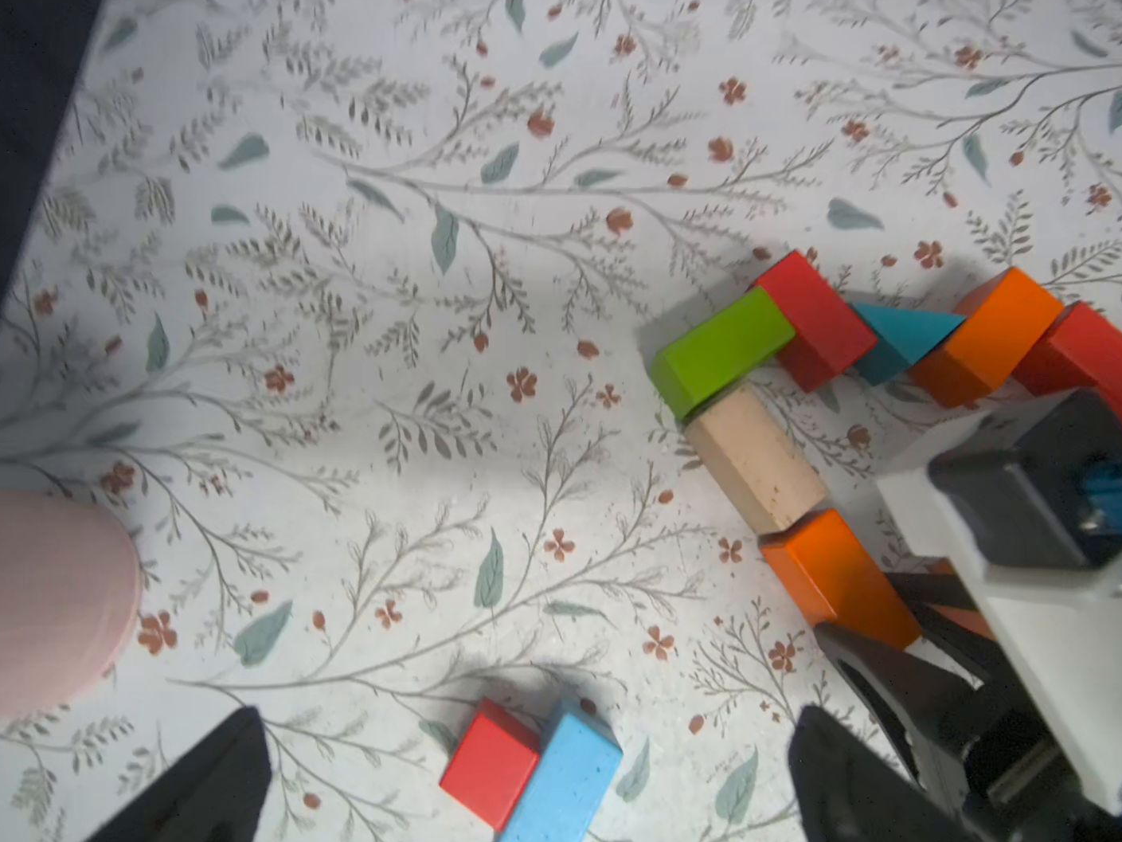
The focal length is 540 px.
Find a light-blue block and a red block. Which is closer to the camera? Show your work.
Light-blue block: pixel (555, 810), depth ~ 21.0 cm
Red block: pixel (831, 342), depth ~ 25.4 cm
Depths: 21.0 < 25.4
Closer: light-blue block
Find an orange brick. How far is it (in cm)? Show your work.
Location: (837, 584)
Endpoints: (802, 614), (874, 563)
Span in pixels = sqrt((874 - 802)**2 + (614 - 563)**2) = 88 px
Physical span ~ 3.7 cm
Depth = focal length * physical span / span in pixels = 540 * 3.7 / 88 = 22.7 cm
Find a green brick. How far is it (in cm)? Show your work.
Location: (746, 332)
Endpoints: (660, 393), (778, 309)
Span in pixels = sqrt((778 - 660)**2 + (393 - 309)**2) = 145 px
Physical span ~ 6.6 cm
Depth = focal length * physical span / span in pixels = 540 * 6.6 / 145 = 24.6 cm
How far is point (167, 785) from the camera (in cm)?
7.4
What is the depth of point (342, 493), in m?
0.27
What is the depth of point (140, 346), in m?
0.28
